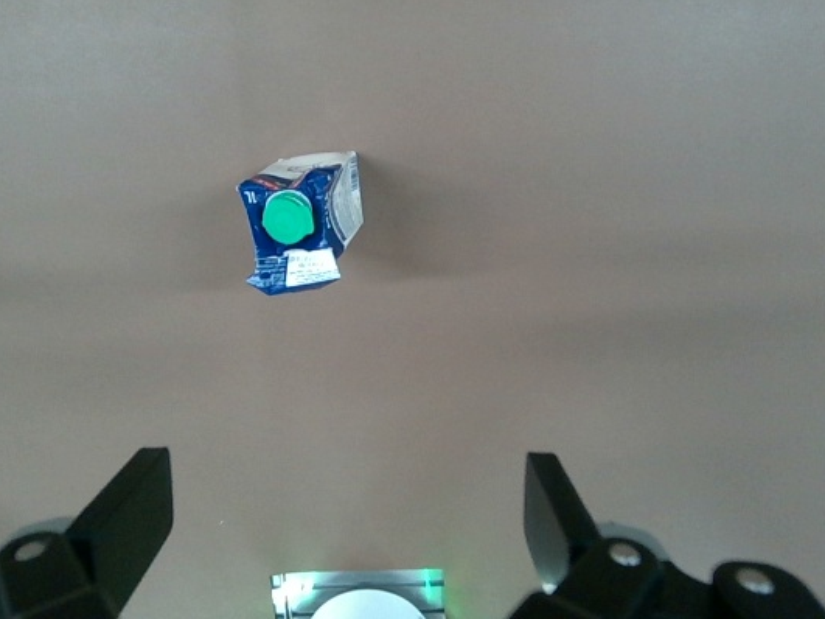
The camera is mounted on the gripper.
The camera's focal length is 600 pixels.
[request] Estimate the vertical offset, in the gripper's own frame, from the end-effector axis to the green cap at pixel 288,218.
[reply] up: 52 mm
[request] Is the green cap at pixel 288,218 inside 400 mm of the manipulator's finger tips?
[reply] yes
